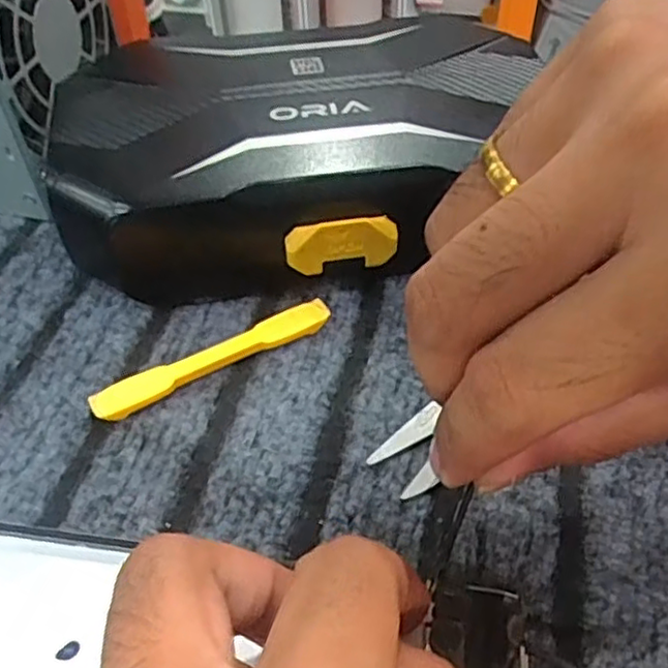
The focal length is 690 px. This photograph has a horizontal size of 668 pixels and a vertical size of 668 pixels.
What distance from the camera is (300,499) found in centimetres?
19.6

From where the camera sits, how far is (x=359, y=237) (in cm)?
22.5

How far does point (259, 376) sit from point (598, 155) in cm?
13.8

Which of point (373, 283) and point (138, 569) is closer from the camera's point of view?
point (138, 569)

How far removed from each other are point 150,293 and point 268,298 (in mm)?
41

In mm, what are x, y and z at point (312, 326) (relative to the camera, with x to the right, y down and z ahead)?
(-7, -3, 232)

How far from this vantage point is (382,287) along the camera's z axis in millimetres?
250

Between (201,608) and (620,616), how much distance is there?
0.368 feet

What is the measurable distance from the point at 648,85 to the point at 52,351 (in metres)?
0.195

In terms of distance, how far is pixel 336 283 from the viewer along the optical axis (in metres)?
0.251

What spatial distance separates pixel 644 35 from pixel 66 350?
192mm

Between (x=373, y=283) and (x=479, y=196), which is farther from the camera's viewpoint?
(x=373, y=283)

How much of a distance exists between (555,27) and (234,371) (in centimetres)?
61.3

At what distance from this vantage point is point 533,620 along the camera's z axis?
0.173m

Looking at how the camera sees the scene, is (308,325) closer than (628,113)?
No

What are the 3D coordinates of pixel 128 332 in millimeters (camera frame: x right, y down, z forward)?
(-70, -1, 238)

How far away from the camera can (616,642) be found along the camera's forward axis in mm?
170

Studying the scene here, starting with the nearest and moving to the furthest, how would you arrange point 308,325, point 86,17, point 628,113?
point 628,113 < point 308,325 < point 86,17

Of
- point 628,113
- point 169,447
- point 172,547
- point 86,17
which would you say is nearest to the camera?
point 628,113

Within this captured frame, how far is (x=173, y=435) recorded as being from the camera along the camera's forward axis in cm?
21.1

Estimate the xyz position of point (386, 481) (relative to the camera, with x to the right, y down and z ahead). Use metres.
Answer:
(0.015, 0.043, 0.200)

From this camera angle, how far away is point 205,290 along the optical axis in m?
0.245

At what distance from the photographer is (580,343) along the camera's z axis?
0.375 ft
